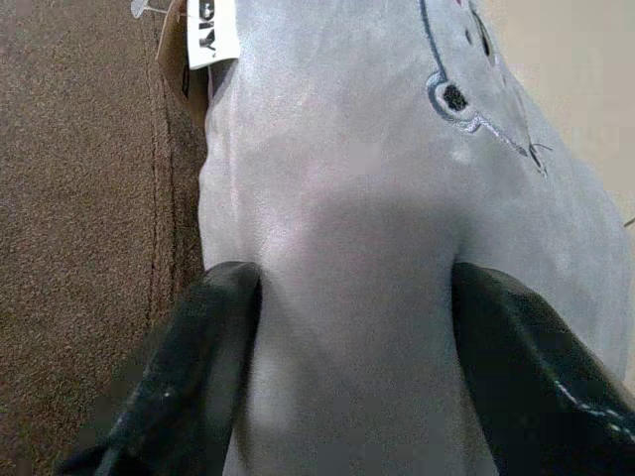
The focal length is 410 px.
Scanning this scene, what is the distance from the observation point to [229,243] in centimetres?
10.8

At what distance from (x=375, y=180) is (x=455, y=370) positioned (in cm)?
4.7

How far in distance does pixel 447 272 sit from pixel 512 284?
16mm

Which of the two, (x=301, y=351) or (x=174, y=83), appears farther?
(x=174, y=83)

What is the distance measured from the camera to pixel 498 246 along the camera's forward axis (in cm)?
11.0

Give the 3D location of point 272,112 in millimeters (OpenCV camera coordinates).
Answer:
(-12, -33, 107)

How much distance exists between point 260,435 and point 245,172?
0.209 ft

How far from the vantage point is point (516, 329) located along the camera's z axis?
0.235ft

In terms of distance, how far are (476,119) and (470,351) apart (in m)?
0.06

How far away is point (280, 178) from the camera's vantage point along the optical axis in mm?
103

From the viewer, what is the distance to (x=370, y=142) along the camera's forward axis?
0.10 metres

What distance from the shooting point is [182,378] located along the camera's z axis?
0.06m

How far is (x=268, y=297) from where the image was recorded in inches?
3.73

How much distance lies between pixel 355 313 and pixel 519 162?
2.81 inches

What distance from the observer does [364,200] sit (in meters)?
0.10

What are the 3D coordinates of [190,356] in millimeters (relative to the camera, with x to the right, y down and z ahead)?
(-20, 19, 64)

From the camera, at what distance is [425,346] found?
0.300 ft

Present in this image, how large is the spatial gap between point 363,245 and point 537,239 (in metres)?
0.06

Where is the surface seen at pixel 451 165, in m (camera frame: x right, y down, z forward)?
(0.034, -0.019, 0.103)
